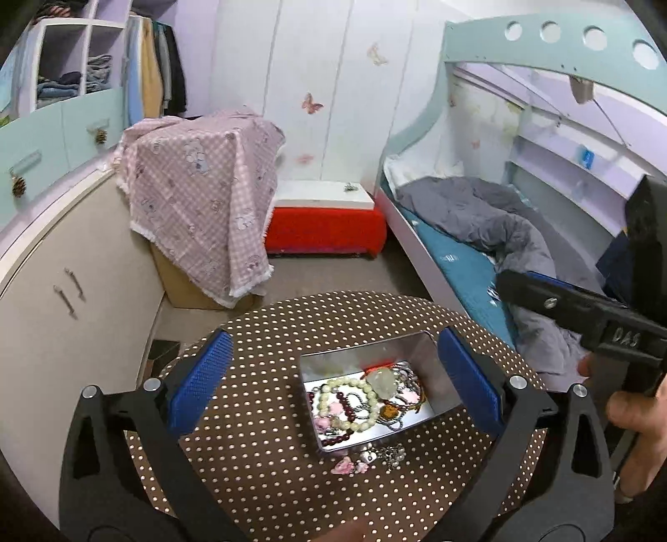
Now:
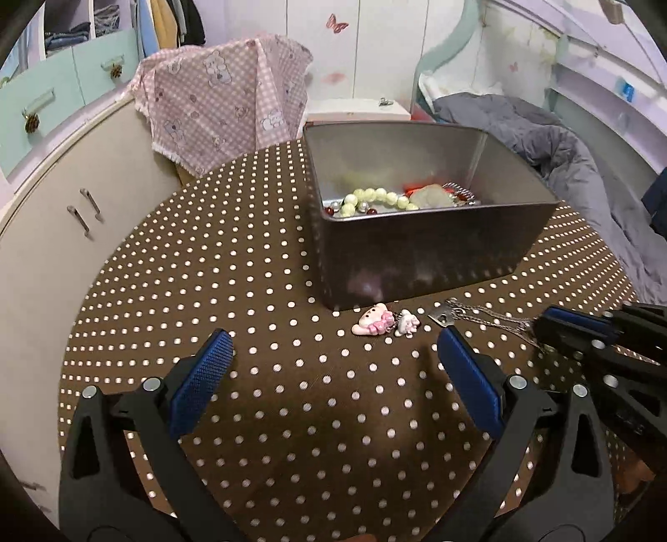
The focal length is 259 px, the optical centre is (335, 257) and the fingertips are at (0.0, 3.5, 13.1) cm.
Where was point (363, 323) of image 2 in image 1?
[337, 469]
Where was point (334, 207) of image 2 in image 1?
[315, 392]
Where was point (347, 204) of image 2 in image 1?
[324, 393]
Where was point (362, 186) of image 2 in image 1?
[333, 372]
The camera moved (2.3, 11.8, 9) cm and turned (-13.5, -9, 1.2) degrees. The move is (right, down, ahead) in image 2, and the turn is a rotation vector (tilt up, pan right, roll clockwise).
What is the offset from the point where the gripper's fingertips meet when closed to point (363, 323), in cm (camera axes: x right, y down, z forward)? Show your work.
In image 1: (337, 469)
Lens distortion: too large to triangulate
Estimated depth ≈ 13.1 cm
Right of the camera = (x - centre x) · depth / focal length = (363 - 335) · 13.1 / 259 = 1.4 cm
Down from the camera = (y - centre y) · depth / focal length = (323 - 257) · 13.1 / 259 = 3.3 cm
From the fingertips = (right, down, depth) - fingertips = (1.4, 3.3, 13.1) - (0.0, 3.5, 13.1) = (1.4, -0.2, 0.0) cm
Between the fingers? yes
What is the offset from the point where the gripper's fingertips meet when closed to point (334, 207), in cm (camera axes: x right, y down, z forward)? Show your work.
In image 1: (315, 392)
Lens distortion: too large to triangulate
Estimated depth ≈ 18.7 cm
Right of the camera = (x - centre x) · depth / focal length = (334 - 335) · 18.7 / 259 = -0.1 cm
Down from the camera = (y - centre y) · depth / focal length = (207 - 257) · 18.7 / 259 = -3.6 cm
From the fingertips = (right, down, depth) - fingertips = (-0.1, -3.6, 18.7) - (0.0, 3.5, 13.1) = (-0.1, -7.1, 5.6) cm
Between the fingers? no
